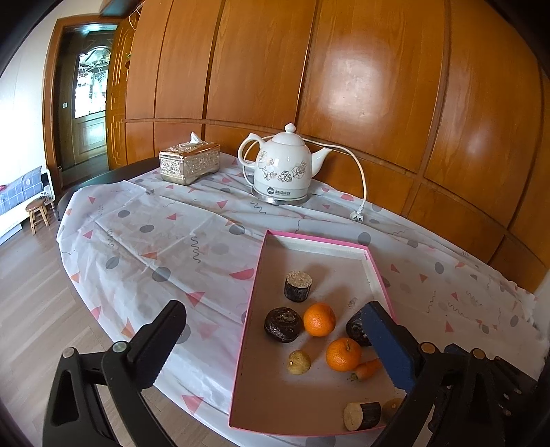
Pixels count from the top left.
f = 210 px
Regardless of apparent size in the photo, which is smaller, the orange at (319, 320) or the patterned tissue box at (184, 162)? The orange.
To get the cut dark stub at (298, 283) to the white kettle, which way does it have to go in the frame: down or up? Up.
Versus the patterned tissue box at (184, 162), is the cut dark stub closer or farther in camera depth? Closer.
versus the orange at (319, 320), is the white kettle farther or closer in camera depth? Farther.
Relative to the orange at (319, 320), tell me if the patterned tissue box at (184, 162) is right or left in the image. Left.
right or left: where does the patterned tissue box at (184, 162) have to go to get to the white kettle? Right.
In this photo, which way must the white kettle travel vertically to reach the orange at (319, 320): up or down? Down.
